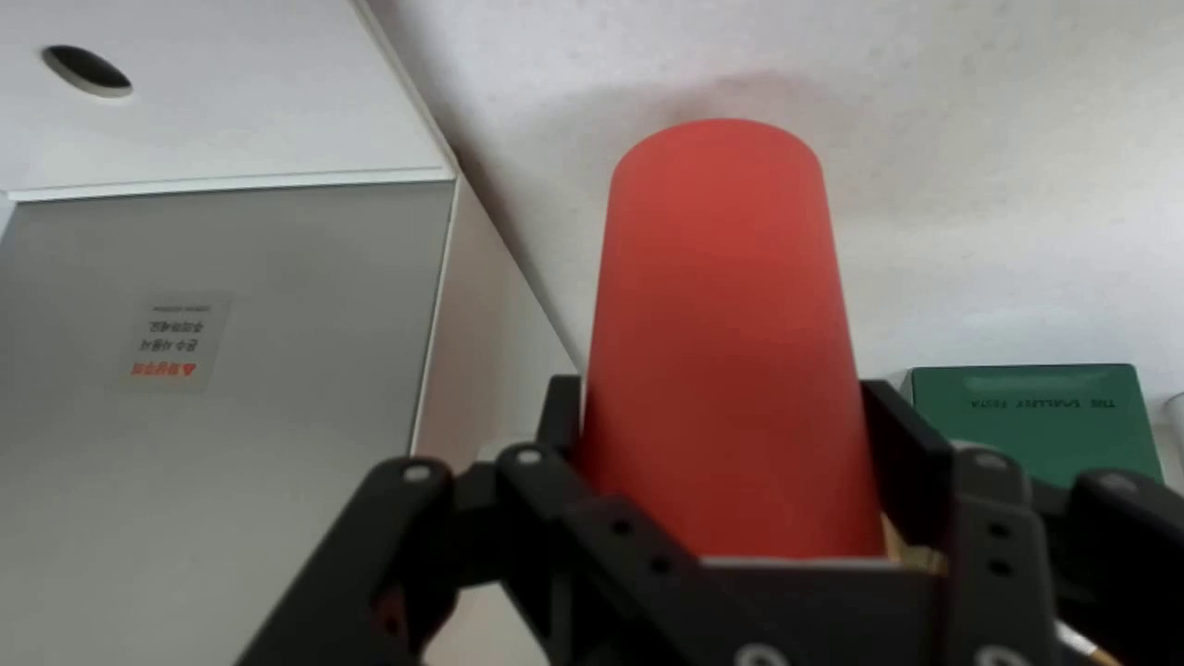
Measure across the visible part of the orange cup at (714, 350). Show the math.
Physical size ≈ 6.1 cm
Opposite edges: (587, 373), (848, 328)
Size in the image = √((848 − 587)² + (373 − 328)²) = 265 px
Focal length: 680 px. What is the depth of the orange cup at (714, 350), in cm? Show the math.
Depth = focal length × physical size ÷ size in the image = 680 × 6.1 ÷ 265 = 15.7 cm
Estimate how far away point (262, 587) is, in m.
0.18
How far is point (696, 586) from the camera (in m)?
0.08
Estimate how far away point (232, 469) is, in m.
0.20
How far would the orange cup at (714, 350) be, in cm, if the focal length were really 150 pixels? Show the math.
Depth = focal length × physical size ÷ size in the image = 150 × 6.1 ÷ 265 = 3.5 cm
